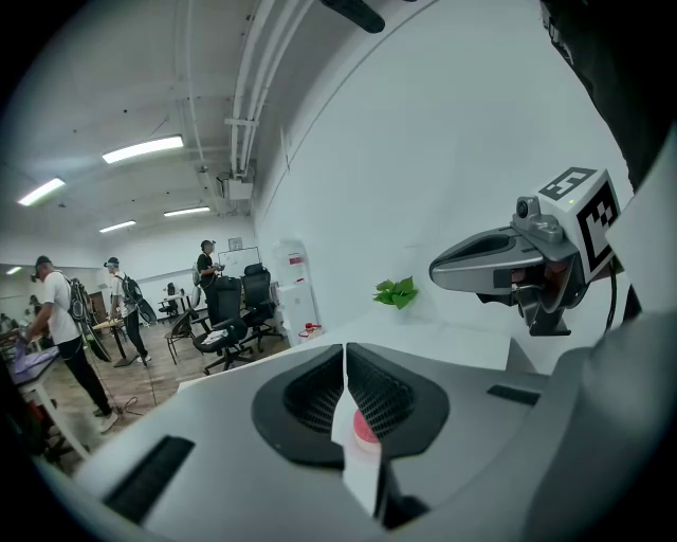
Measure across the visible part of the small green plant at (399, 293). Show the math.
Real size ≈ 17.9 cm
Opposite edges: (373, 297), (417, 291)
Apparent size = √((417 - 373)² + (297 - 291)²) = 44 px
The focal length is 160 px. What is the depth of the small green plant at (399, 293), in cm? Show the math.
Distance from the camera = focal length × real size / apparent size = 160 × 17.9 / 44 = 65.1 cm
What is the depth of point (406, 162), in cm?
54.4
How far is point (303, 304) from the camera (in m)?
1.49
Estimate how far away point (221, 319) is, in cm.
162.3
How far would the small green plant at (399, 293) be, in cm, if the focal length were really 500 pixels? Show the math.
Distance from the camera = focal length × real size / apparent size = 500 × 17.9 / 44 = 203.4 cm
